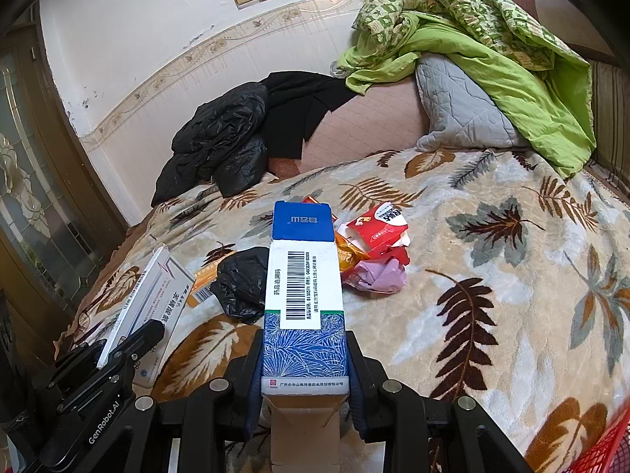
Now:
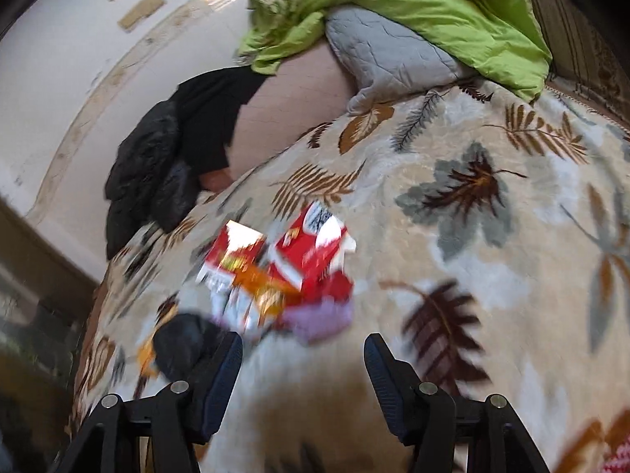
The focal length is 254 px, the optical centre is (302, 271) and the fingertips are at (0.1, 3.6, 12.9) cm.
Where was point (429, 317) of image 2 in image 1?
[460, 297]
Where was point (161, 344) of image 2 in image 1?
[228, 270]
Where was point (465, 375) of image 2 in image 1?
[480, 339]
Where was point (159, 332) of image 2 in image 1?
[227, 261]
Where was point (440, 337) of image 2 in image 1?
[466, 312]
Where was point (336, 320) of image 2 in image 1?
[398, 279]
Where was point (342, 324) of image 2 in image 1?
[397, 285]
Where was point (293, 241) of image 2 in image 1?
[365, 224]
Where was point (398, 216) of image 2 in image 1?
[446, 230]
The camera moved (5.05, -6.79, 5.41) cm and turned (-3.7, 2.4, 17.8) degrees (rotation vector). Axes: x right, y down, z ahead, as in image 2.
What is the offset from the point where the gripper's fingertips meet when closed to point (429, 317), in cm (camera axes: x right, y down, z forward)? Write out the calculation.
In image 1: (460, 297)
Lens distortion: too large to triangulate
Depth by eye ~ 16.4 cm
Right of the camera ~ 9.1 cm
Down from the camera ~ 3.2 cm
Offset = (right, down, depth) - fingertips = (9.1, 3.2, 16.4) - (0.1, 3.6, 12.9) = (9.0, -0.4, 3.5) cm
Between the fingers? no
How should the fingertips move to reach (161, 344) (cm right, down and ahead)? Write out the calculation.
In image 1: (228, 270)
Lens distortion: too large to triangulate
Depth by eye ~ 22.4 cm
Right of the camera ~ -14.5 cm
Down from the camera ~ 7.5 cm
Offset = (right, down, depth) - fingertips = (-14.5, 7.5, 22.4) - (0.1, 3.6, 12.9) = (-14.6, 3.9, 9.5) cm
Between the fingers? no
